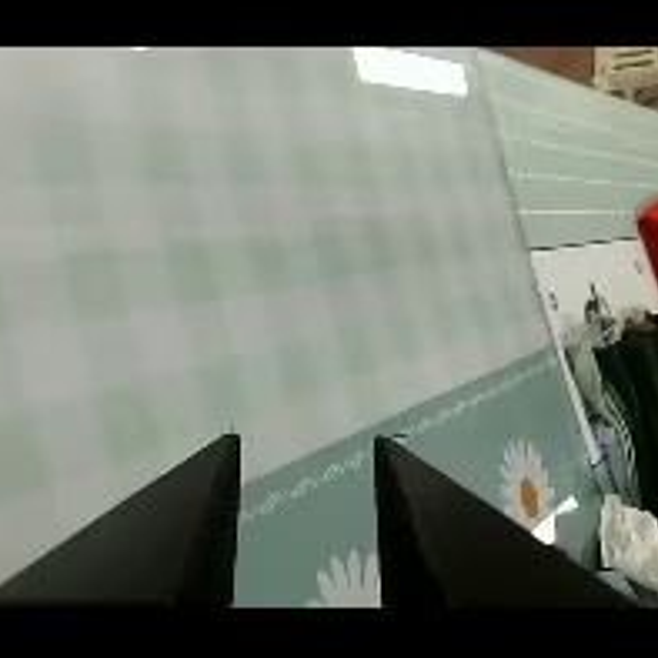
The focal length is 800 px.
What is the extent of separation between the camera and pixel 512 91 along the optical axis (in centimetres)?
103.2

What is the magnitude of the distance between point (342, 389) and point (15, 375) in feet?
0.863

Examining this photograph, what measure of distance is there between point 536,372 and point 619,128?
70.3 cm

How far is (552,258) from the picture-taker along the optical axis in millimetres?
998

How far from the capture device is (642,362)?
0.974 meters

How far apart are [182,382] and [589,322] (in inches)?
27.77

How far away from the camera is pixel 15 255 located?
413 mm

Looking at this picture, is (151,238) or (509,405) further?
(509,405)

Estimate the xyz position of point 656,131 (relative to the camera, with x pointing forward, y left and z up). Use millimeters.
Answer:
(1596, -645, 389)

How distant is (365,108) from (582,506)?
491mm

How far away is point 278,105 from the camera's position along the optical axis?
0.625 m

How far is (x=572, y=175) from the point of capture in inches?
44.91

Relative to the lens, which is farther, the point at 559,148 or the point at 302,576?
the point at 559,148

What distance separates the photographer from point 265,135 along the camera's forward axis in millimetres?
602

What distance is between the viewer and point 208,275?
520 millimetres

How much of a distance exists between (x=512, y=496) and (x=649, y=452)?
0.303 metres

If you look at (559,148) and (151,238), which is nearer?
(151,238)

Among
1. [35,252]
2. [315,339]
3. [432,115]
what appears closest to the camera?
[35,252]

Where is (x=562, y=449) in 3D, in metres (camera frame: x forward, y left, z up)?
(0.878, -0.255, -0.132)

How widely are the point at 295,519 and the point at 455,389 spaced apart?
0.257 metres

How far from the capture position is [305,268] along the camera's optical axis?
1.974 ft

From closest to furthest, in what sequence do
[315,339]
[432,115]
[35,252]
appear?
1. [35,252]
2. [315,339]
3. [432,115]

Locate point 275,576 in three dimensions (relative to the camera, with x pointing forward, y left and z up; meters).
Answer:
(0.497, 0.033, -0.154)
